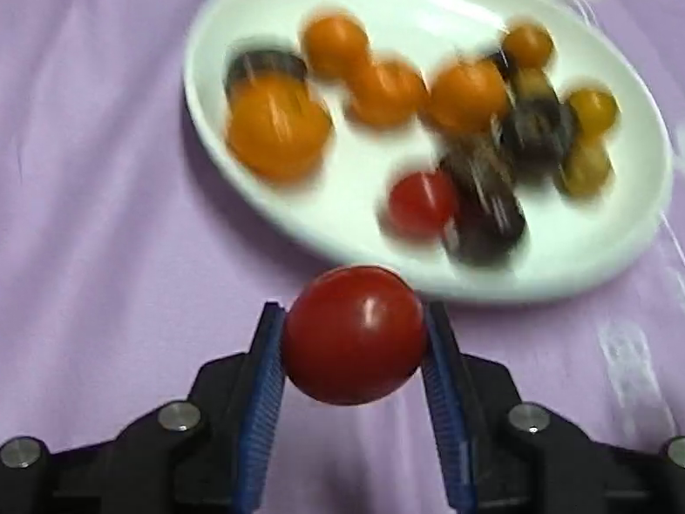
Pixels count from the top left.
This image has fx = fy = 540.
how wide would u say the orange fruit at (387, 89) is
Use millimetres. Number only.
37
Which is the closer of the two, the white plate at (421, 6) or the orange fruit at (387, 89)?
orange fruit
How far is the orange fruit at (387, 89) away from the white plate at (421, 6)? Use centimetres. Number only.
12.3
